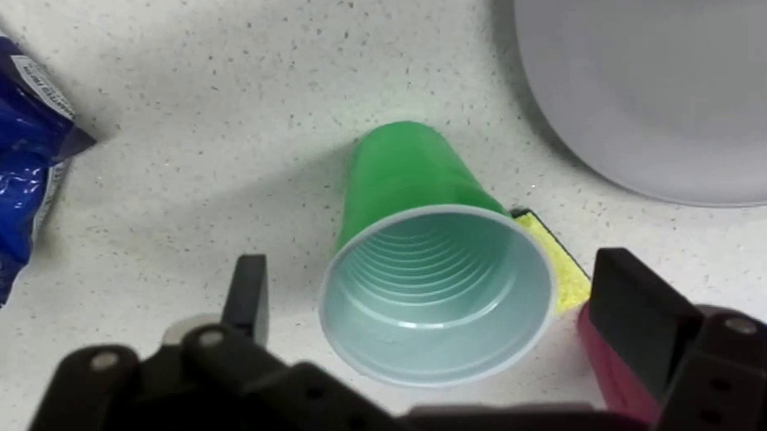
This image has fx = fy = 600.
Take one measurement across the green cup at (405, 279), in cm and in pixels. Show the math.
True size ≈ 8.9 cm
Edges: (332, 345), (495, 200)
Apparent size = √((495 − 332)² + (345 − 200)²) = 218 px
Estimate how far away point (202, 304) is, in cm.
38.8
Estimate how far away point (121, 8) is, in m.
0.29
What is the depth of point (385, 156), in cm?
27.5
